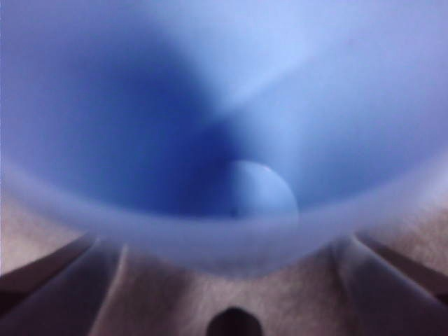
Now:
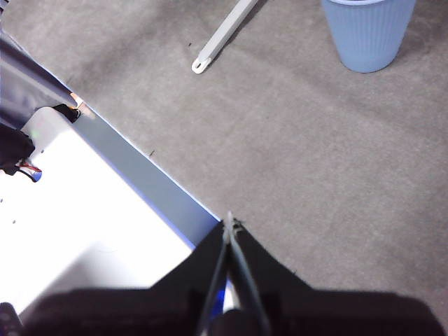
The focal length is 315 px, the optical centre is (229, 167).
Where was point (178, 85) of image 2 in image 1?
out of view
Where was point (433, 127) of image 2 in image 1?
out of view
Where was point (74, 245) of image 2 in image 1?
out of view
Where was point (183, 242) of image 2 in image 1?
out of view
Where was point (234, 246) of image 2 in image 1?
on the gripper
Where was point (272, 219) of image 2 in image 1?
out of view
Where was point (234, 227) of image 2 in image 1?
on the gripper
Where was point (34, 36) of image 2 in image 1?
out of view
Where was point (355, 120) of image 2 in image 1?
out of view
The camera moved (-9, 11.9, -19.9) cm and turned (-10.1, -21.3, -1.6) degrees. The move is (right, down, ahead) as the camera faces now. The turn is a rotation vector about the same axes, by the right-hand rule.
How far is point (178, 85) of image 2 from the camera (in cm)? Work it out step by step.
In image 1: out of view, so can't triangulate
Depth ≈ 41.1 cm
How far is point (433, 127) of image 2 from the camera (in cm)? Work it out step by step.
In image 1: out of view, so can't triangulate
Depth ≈ 28.4 cm
